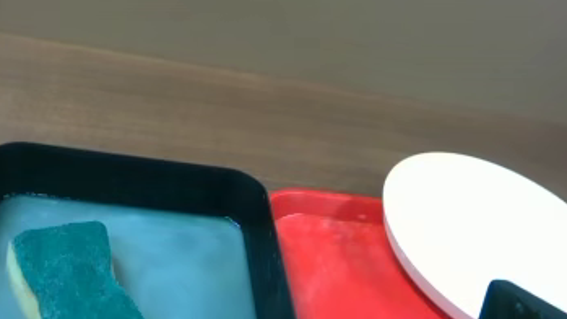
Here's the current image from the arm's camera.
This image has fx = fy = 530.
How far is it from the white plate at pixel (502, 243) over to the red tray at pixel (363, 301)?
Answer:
0.154 meters
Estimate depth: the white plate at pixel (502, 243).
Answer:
0.450 meters
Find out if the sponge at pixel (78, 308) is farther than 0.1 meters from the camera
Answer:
yes
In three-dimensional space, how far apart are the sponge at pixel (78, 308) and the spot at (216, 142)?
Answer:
0.243 meters
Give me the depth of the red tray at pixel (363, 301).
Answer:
0.360 meters
